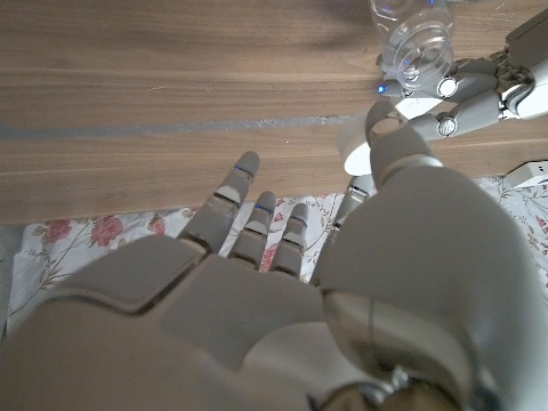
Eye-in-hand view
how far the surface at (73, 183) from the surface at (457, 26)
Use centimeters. They're about 61.0 centimeters apart.
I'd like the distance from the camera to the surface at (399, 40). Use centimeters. It's roughly 17.4 centimeters from the lens.
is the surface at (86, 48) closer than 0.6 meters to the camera Yes
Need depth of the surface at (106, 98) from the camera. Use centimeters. Close to 33.4 centimeters.
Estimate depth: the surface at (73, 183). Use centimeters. Somewhere near 47.6 centimeters.
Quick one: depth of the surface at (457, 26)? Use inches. 11.4 inches from the camera.
